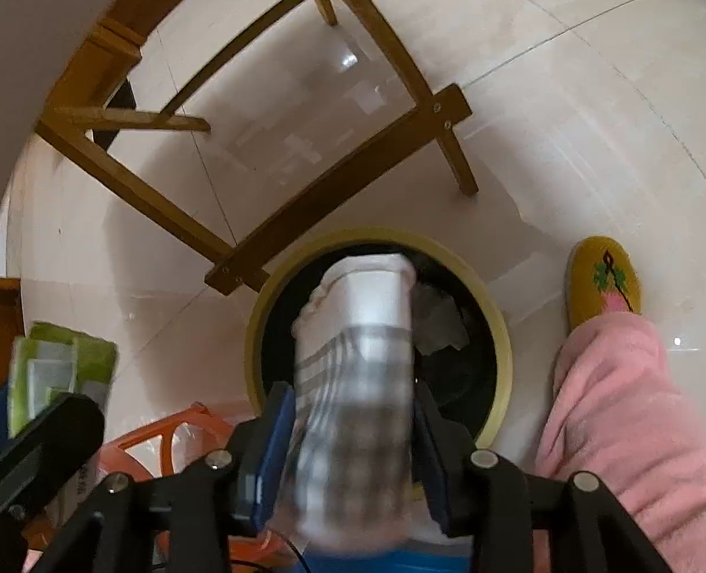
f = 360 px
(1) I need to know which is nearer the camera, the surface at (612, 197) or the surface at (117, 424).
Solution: The surface at (612, 197)
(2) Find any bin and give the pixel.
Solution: (499, 364)
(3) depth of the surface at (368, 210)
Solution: 545 millimetres
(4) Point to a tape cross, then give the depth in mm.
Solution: I can't find the tape cross in this picture.
